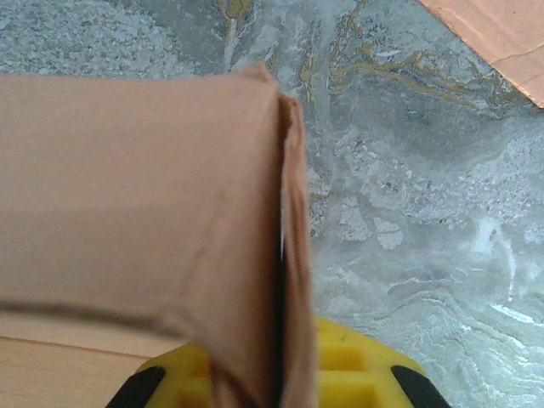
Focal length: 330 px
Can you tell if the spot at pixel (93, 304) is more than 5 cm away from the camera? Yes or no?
Yes.

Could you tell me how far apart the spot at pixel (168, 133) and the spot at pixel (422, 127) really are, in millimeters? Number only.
104

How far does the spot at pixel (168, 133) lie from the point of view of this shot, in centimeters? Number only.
11.6

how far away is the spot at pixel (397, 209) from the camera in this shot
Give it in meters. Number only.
0.146

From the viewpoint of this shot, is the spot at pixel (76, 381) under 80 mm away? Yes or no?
No.

